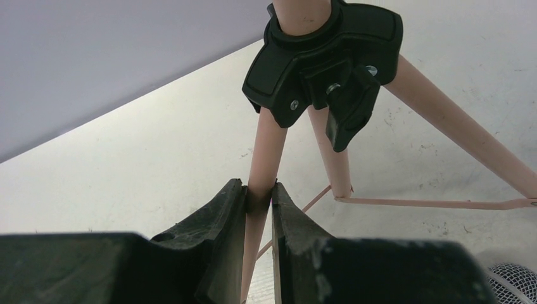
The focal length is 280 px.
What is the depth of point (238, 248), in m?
0.103
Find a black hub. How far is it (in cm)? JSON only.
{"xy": [323, 53], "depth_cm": 9.3}
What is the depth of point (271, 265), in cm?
31.7
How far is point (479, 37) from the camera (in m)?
0.352
